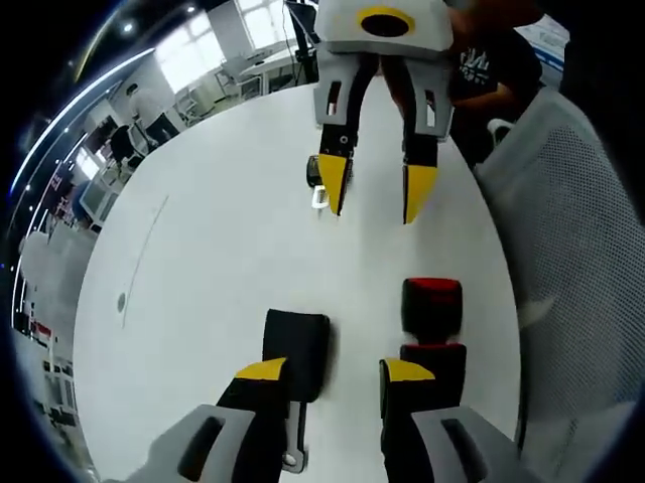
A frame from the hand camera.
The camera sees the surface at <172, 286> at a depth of 24 centimetres.
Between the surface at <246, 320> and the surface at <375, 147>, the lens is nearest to the surface at <246, 320>.
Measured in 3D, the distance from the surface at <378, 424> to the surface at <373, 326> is 9 centimetres.
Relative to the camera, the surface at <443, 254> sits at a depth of 19 centimetres.
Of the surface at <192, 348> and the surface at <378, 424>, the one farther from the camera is the surface at <192, 348>.
